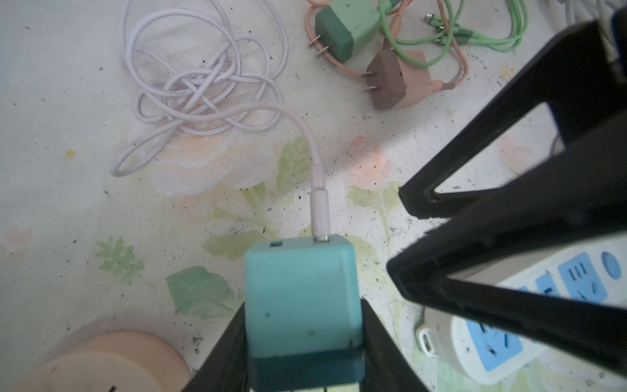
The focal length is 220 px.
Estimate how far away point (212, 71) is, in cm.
18.8
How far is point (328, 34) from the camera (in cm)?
19.3
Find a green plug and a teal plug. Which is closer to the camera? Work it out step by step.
Green plug: at (347, 19), depth ≈ 18.8 cm
Teal plug: at (303, 306), depth ≈ 7.3 cm
Compare the depths: 7.3 < 18.8
Answer: teal plug
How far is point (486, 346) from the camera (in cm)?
14.8
